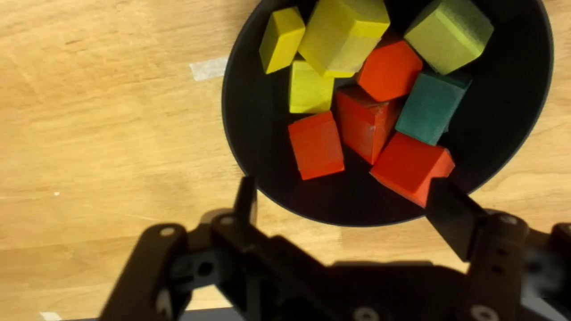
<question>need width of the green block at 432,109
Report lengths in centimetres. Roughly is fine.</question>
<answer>3</answer>
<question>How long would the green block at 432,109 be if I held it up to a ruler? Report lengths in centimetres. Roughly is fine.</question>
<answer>4</answer>
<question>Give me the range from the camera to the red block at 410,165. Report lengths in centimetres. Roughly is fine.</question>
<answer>21</answer>
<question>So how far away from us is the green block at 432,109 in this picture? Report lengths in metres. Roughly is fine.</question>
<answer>0.20</answer>
